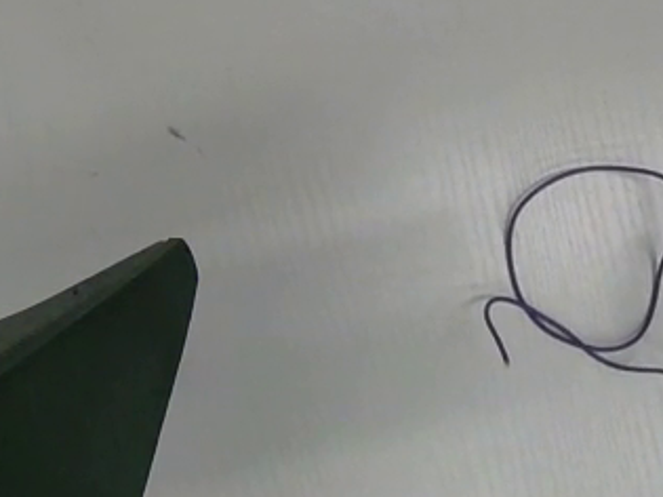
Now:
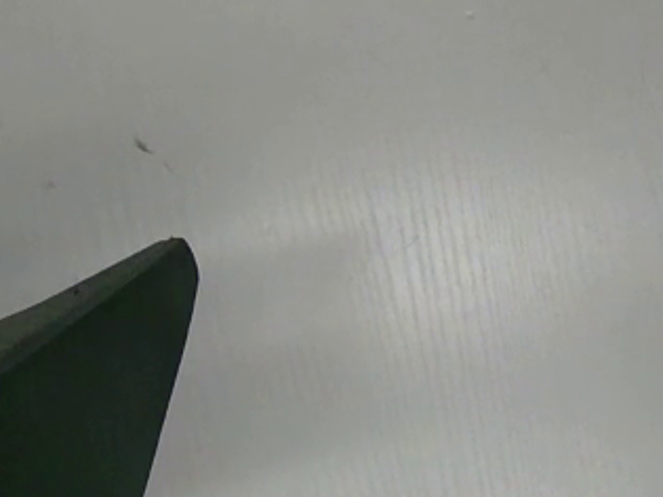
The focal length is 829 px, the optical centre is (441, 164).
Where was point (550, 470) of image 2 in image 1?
[594, 440]
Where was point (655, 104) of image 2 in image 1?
out of view
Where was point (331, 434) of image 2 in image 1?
[369, 405]
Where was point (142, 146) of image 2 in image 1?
[175, 134]
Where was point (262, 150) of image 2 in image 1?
[289, 131]
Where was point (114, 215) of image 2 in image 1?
[154, 201]
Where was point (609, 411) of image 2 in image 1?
[656, 380]
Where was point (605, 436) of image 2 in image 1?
[652, 406]
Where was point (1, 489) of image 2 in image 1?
on the gripper
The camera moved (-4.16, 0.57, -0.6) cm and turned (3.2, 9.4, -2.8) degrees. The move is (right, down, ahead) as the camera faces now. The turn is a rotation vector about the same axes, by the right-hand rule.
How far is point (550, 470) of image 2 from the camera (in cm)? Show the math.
In image 1: (594, 440)
Lens distortion: small
Without the rotation = (594, 440) rotated by (-3.2, -9.4, 2.8) degrees = (443, 492)
Disparity in x = 443 − 550 = -107 px
Pixels from centre = 443 − 441 = 2 px
Depth = (focal length × move right − pixels from centre × move ahead) ÷ disparity = (829 × (-4.16) − 2 × (-0.6)) ÷ (-107) = (-3448.64 − (-1.2)) ÷ (-107) = -3447.44 ÷ (-107) = 32.2 cm
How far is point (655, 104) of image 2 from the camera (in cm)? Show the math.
In image 1: out of view, so can't triangulate
Depth by eye ≈ 35.3 cm
